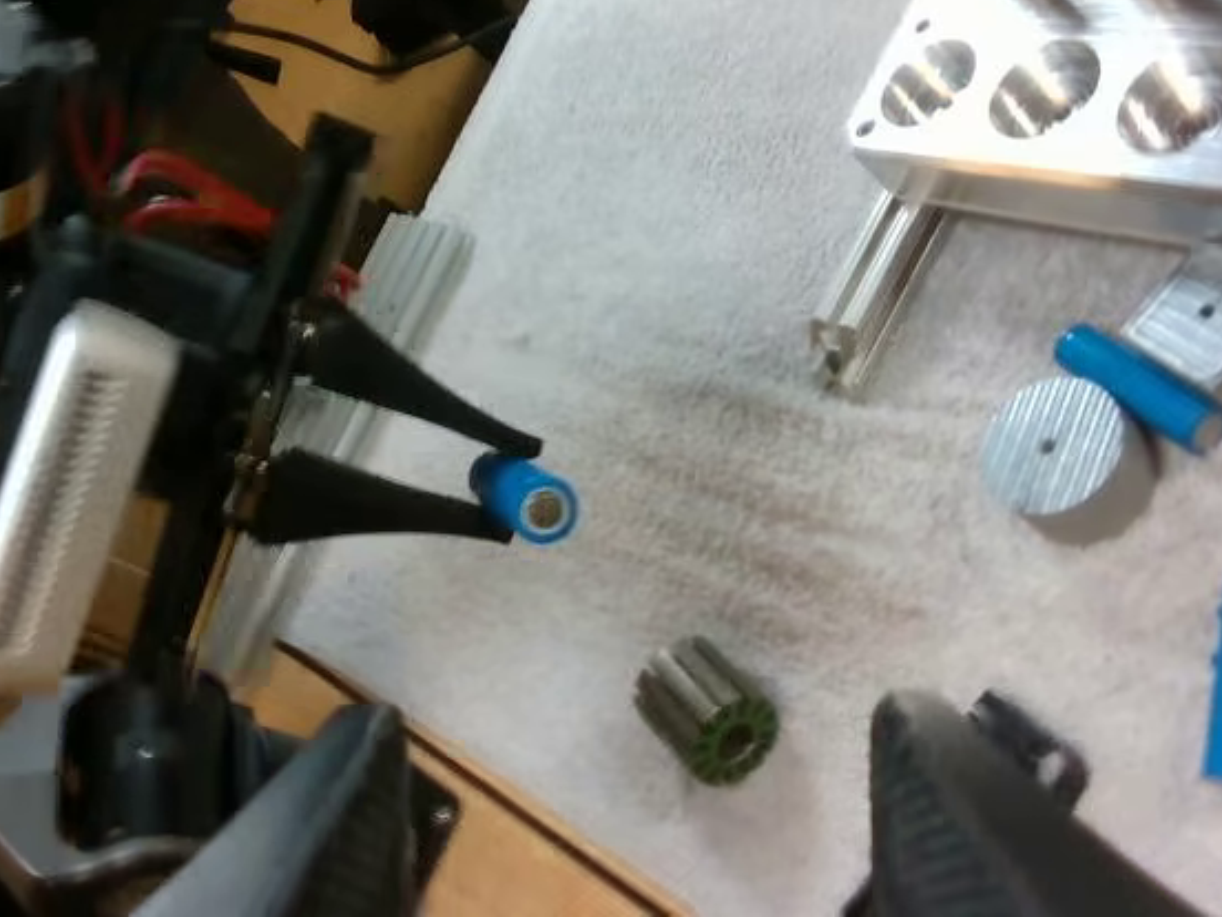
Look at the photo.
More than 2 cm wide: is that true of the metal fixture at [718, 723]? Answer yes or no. Yes.
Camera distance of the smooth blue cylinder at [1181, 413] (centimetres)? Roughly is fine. Depth: 43 cm.
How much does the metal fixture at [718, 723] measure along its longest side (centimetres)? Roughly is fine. Estimated 5 cm.
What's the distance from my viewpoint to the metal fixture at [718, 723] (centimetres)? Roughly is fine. Looks like 49 cm.
